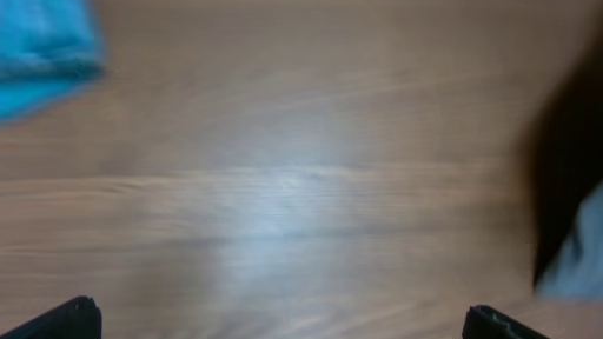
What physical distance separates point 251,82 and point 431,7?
0.911ft

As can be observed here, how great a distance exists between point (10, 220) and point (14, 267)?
47 millimetres

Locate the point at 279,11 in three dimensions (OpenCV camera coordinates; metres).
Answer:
(-0.028, -0.199, 0.487)

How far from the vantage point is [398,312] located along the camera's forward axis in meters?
0.429

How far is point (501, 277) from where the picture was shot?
1.529 feet

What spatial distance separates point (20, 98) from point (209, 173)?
209 millimetres

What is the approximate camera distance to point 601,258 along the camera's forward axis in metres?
0.490

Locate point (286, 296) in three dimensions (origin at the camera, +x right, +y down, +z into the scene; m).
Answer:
(-0.016, 0.137, 0.407)

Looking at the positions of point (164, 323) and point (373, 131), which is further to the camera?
point (373, 131)

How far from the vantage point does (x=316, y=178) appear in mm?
445

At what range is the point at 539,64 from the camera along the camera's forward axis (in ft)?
1.820

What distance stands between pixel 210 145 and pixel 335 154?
0.145 m

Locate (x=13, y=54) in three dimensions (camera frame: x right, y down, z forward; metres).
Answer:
(-0.271, -0.108, 0.349)

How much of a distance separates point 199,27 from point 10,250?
316 millimetres

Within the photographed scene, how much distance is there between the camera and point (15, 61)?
352 mm

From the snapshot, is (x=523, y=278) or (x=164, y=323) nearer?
(x=164, y=323)

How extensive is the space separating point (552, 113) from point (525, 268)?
8.65 inches

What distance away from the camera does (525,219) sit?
49.2 centimetres

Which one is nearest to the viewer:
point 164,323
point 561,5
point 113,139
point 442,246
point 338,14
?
point 164,323

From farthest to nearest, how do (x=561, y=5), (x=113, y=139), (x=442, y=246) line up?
1. (x=561, y=5)
2. (x=442, y=246)
3. (x=113, y=139)

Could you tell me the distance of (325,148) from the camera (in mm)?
457

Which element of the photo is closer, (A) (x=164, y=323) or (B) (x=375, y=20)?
(A) (x=164, y=323)

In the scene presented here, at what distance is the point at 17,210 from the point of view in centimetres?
37.0
